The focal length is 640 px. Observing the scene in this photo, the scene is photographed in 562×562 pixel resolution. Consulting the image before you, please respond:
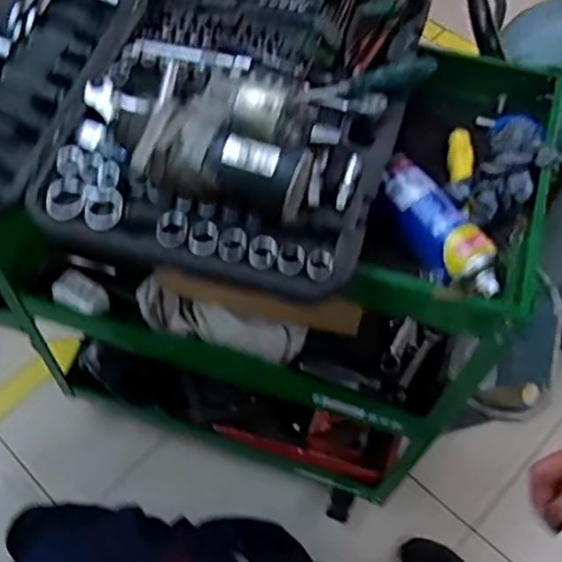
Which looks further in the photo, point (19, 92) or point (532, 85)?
point (532, 85)

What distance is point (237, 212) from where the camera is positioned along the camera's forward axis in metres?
0.66

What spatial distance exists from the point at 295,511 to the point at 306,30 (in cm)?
103.7

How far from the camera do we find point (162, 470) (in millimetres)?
1471

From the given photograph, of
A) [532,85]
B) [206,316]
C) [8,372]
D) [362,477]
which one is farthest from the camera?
[8,372]

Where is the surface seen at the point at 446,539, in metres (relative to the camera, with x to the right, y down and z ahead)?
(0.346, 0.554, 1.390)

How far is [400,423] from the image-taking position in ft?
3.16

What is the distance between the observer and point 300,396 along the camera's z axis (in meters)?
1.00

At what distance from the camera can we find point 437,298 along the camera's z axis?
2.252 feet

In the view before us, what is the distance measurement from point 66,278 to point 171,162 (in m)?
0.47

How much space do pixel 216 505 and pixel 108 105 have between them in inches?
40.68

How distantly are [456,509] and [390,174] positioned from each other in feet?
3.10

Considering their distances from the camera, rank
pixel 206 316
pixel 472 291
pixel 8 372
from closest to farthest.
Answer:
pixel 472 291, pixel 206 316, pixel 8 372

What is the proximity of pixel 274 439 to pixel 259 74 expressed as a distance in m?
0.76

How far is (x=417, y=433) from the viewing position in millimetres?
966

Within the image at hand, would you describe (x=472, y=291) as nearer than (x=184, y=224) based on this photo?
No

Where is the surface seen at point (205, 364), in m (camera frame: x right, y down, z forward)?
(-0.123, 0.134, 1.003)

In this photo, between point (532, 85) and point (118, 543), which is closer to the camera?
point (118, 543)

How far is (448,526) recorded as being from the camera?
1399 mm

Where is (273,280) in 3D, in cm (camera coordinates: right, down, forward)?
(-1.0, 0.1, 62.4)

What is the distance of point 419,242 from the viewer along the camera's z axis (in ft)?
2.42

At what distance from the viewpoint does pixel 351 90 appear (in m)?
0.73

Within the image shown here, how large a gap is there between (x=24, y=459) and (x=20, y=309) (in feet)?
1.68
